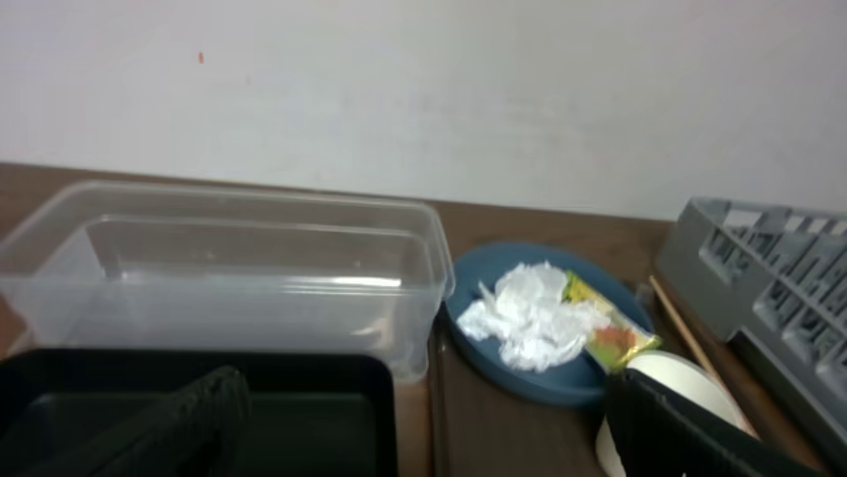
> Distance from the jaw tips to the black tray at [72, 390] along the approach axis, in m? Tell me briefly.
0.162 m forward.
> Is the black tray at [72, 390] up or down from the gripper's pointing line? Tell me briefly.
It's down in the gripper's frame.
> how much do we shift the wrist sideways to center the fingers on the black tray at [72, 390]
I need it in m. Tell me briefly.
Maybe 0.263 m left.
